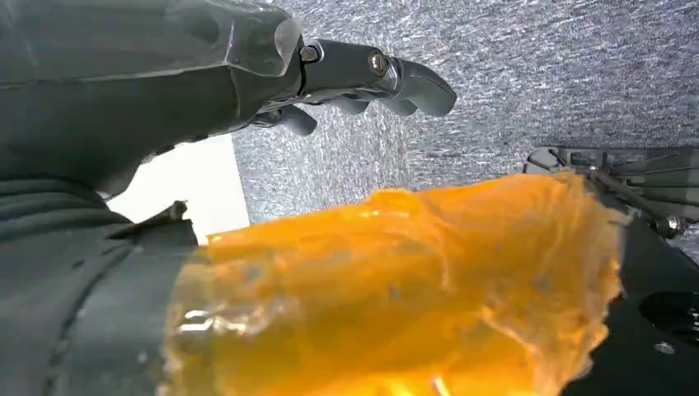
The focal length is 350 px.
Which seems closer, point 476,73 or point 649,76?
point 649,76

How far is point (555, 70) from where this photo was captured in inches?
19.14

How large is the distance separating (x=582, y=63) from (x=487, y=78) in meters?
0.13

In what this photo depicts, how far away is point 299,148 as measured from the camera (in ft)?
3.14

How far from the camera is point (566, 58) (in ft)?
1.55

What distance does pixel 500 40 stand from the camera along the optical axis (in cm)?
52.7

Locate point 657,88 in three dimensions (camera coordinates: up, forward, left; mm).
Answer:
(133, 417, -361)

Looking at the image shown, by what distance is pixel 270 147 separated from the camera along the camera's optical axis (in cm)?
106.0

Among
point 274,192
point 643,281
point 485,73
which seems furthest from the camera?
point 274,192

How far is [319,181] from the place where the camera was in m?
0.94

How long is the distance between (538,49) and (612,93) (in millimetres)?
114

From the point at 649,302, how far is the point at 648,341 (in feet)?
0.12

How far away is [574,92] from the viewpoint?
1.565 ft

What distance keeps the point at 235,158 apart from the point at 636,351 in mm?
1237

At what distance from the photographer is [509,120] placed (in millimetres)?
548

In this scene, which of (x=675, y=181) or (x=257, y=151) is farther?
(x=257, y=151)

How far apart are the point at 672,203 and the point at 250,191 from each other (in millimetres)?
1102

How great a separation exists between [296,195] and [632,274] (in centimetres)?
89.5

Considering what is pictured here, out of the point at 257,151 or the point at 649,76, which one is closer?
the point at 649,76

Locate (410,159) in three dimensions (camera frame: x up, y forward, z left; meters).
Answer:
(0.080, 0.706, -0.108)

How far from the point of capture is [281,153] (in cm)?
102.7

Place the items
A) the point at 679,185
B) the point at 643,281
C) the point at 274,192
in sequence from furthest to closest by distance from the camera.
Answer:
the point at 274,192 → the point at 679,185 → the point at 643,281

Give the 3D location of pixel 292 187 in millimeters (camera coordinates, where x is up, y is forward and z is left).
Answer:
(36, 1035, 186)
